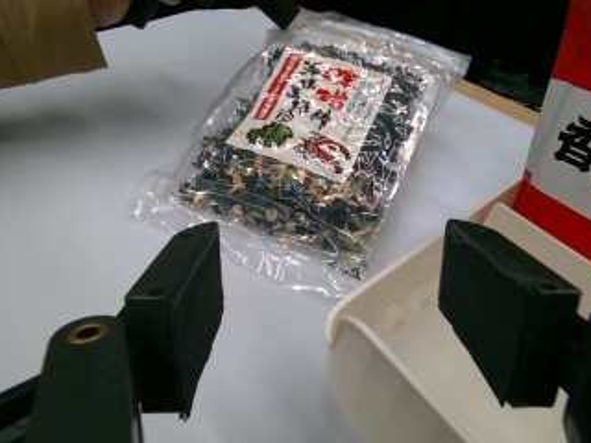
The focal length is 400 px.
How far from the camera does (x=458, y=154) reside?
0.374 metres

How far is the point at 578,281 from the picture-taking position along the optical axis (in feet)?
0.680

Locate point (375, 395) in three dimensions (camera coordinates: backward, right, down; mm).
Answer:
(-154, 31, 67)

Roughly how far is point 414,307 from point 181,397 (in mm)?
198

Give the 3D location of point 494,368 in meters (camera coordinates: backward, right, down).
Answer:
(-0.078, 0.039, 0.029)

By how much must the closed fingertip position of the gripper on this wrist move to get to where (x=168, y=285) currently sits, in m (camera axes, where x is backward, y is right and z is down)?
(0.041, -0.032, 0.005)

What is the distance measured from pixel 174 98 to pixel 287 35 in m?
0.138

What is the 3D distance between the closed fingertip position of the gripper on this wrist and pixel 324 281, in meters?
0.153

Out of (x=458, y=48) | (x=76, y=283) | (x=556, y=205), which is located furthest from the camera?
(x=458, y=48)

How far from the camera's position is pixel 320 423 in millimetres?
203

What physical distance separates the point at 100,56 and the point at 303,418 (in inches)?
13.04

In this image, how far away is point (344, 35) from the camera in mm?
371

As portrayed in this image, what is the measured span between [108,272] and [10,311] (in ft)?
0.190

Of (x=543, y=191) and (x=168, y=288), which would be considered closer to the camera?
(x=168, y=288)

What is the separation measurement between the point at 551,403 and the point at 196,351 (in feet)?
0.222

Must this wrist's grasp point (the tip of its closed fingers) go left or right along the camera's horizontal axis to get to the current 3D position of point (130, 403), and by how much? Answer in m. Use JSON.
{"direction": "left", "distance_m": 0.031}

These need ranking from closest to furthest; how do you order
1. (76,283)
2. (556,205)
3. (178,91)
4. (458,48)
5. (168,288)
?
(168,288)
(556,205)
(76,283)
(178,91)
(458,48)

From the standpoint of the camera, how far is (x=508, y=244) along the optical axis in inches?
3.41

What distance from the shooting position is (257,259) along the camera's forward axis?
0.274 meters

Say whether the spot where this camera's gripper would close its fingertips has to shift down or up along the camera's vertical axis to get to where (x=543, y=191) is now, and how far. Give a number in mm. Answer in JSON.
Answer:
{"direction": "up", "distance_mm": 25}

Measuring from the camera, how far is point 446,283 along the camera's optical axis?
99 mm

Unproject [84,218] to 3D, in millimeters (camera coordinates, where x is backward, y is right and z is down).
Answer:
(-298, -157, -2)

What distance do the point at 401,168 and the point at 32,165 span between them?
30.7 centimetres

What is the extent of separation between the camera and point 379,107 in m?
0.335

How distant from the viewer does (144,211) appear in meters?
0.305

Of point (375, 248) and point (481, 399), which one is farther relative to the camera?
point (375, 248)

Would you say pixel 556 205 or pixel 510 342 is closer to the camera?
pixel 510 342
